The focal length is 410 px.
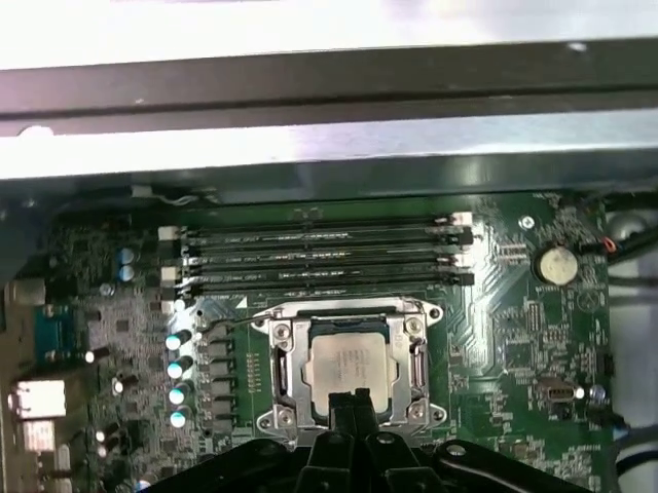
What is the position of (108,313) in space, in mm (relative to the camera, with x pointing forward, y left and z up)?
(219, 118, -34)

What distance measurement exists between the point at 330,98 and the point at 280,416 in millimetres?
187

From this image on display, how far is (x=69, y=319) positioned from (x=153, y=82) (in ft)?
0.643

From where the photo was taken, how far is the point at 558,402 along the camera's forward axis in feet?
0.712

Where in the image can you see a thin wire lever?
(239, 321)

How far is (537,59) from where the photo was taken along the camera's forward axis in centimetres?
6.8

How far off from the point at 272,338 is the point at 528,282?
0.141 m

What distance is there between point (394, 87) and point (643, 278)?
0.244m

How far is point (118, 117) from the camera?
0.229 feet

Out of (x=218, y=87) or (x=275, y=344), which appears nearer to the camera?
(x=218, y=87)

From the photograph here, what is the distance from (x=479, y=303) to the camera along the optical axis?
0.219 meters

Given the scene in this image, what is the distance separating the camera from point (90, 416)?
0.220 m

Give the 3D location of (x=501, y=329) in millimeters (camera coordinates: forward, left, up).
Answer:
(220, -94, -42)

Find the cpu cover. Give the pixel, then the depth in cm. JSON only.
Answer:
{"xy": [416, 354], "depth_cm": 21.4}

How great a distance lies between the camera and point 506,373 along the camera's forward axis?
220 mm

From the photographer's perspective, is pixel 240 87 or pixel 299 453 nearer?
pixel 240 87

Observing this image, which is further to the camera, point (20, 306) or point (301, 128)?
point (20, 306)

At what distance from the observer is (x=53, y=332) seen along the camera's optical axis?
8.35 inches

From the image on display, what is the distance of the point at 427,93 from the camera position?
0.069 metres
